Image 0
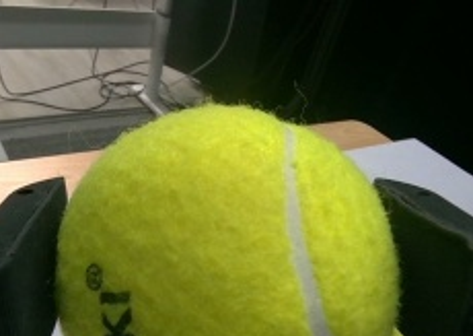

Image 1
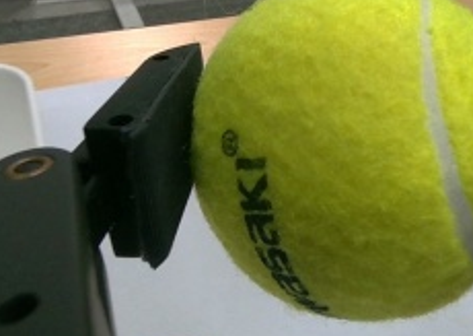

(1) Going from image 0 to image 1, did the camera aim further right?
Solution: no
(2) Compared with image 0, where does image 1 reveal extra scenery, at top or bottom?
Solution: bottom
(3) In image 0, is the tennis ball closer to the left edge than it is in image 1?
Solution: yes
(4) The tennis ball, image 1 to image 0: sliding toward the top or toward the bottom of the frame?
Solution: toward the bottom
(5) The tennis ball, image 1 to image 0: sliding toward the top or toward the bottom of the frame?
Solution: toward the bottom
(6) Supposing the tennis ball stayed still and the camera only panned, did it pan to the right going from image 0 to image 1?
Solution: no
